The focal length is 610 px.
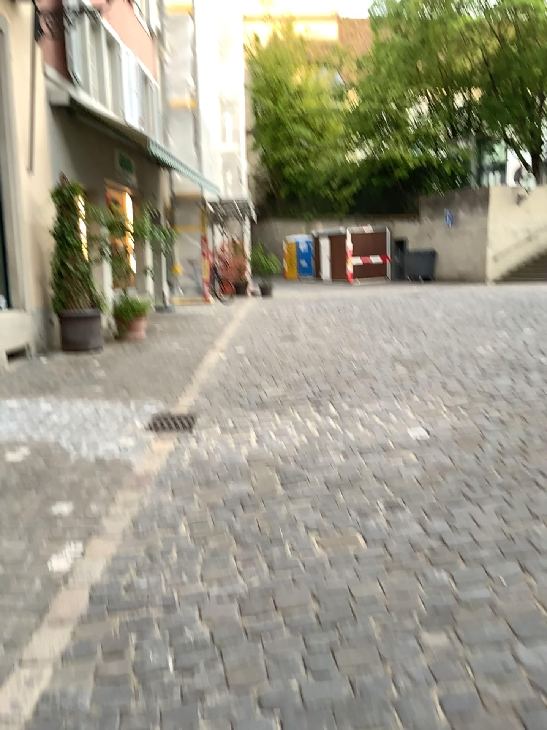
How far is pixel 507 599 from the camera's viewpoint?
7.70 feet

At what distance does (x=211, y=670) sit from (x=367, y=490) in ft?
5.10

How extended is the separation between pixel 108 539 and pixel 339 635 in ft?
4.47

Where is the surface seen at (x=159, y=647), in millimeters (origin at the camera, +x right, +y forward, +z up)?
(-424, 2236, -1047)

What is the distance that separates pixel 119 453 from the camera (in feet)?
13.7

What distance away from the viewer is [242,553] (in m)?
2.84

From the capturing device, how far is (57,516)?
3270 mm

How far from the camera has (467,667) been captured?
2020mm

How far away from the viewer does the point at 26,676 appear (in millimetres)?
2121

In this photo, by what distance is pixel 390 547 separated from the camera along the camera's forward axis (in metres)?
2.79

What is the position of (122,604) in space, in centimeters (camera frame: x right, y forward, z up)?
(-63, 251, -100)

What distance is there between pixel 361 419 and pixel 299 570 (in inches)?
86.4

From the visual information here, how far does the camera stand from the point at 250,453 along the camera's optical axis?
4156mm

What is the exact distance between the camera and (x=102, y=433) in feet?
14.8

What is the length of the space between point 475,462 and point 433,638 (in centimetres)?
169

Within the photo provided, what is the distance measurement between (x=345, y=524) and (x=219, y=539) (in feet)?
2.06

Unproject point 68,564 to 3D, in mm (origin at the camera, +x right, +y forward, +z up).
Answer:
(-952, 2803, -931)
